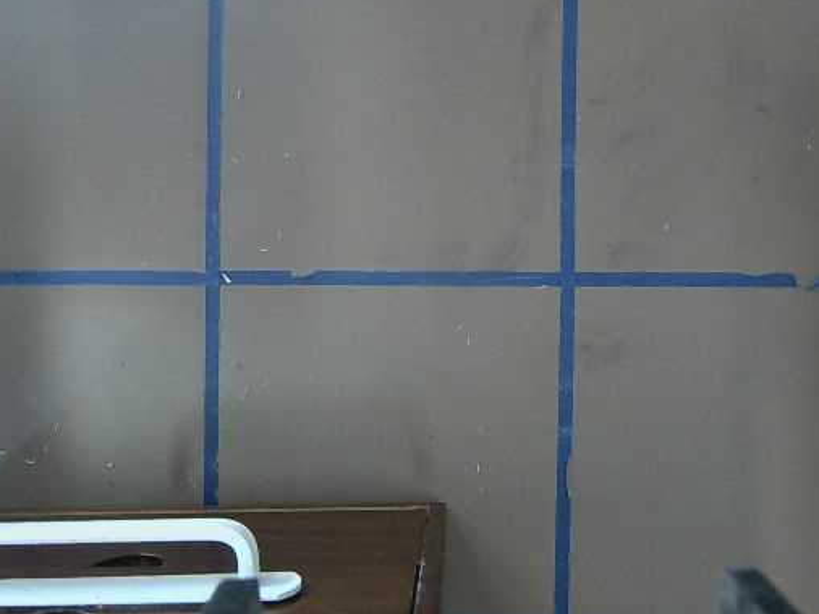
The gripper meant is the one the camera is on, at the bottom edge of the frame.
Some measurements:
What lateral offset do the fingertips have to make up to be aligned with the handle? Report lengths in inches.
left: 6.8 in
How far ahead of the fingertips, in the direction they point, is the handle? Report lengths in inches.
8.5 in
